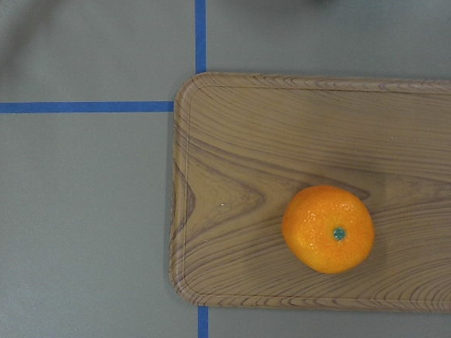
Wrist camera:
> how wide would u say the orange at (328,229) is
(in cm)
~6.9 cm
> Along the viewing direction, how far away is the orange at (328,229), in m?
~0.289 m
